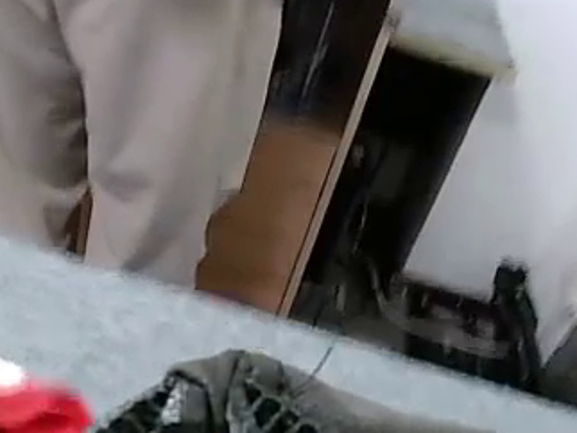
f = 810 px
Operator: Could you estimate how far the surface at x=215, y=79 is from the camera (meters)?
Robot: around 0.844 meters
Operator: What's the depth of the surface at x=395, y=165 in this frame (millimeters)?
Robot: around 1667 millimeters
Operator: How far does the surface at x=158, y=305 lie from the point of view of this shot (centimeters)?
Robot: around 60.6 centimeters
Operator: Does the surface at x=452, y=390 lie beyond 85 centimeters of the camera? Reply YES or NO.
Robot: NO
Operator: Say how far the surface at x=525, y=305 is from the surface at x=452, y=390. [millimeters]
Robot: around 1121 millimeters
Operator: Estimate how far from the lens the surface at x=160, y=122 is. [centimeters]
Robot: around 86.3 centimeters
